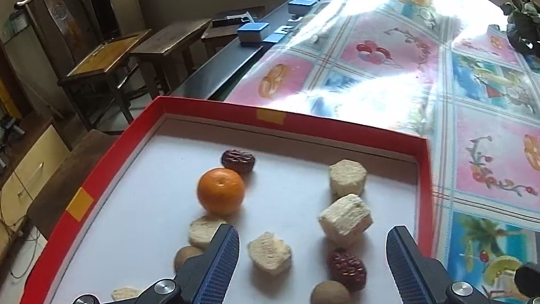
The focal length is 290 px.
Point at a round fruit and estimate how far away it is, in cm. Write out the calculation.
Pixel: (221, 186)
Opposite edges: (197, 184), (243, 198)
Span in pixels = √((243 − 197)² + (198 − 184)²) = 48 px
Actual span ≈ 3.2 cm
Distance from the camera = focal length × actual span ÷ span in pixels = 290 × 3.2 ÷ 48 = 19.3 cm
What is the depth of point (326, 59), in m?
0.337
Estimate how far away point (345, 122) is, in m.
0.233
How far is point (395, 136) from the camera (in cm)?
22.7
